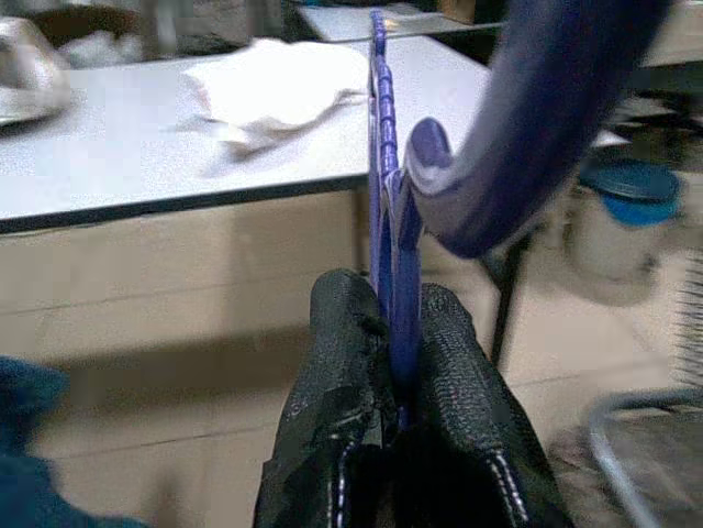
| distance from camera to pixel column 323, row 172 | 435 mm |
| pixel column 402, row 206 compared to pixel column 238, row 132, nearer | Pixel column 402, row 206 |
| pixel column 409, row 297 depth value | 68 mm |
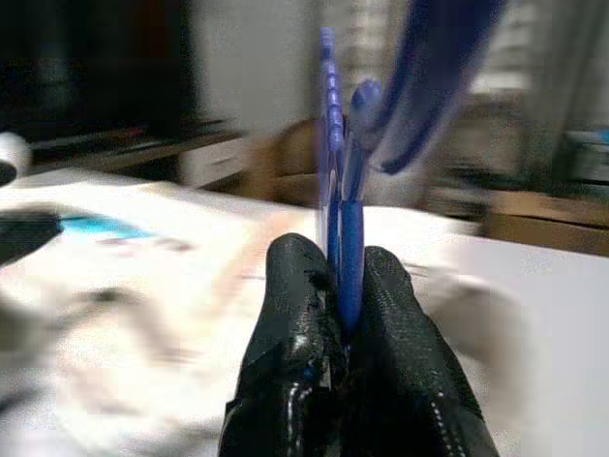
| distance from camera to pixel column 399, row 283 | 76 mm |
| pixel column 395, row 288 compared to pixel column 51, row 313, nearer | Pixel column 395, row 288 |
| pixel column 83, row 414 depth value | 228 mm |
